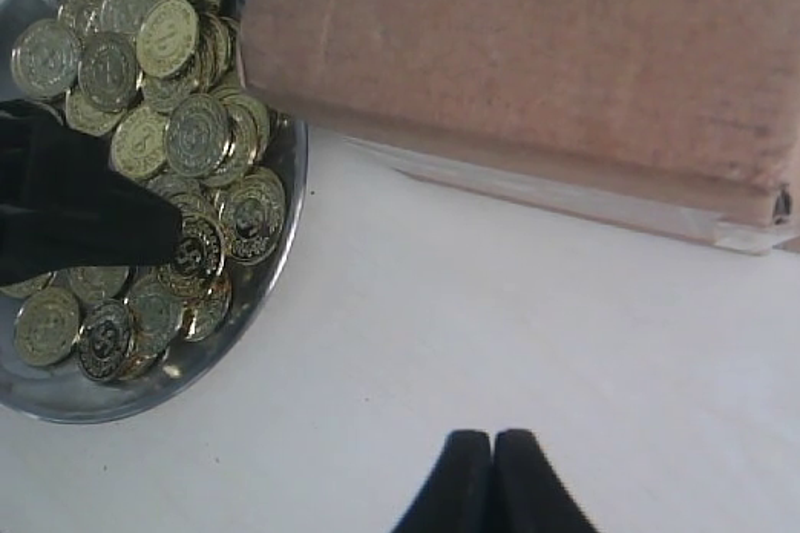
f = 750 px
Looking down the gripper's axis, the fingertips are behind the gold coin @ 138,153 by 21.8 centimetres.
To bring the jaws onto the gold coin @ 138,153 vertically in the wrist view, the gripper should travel 0.9 centimetres up.
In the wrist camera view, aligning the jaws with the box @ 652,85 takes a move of 3.4 centimetres right and 5.5 centimetres up.
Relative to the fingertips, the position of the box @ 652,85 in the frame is higher.
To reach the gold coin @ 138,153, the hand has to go left.
